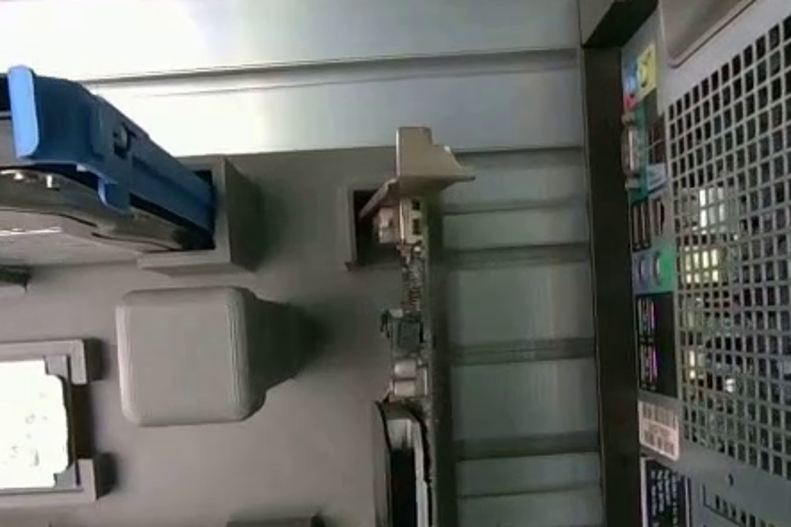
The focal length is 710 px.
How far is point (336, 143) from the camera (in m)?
0.285
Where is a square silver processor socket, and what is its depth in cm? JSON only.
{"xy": [22, 415], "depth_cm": 26.9}
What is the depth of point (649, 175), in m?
0.249
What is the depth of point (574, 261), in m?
0.286
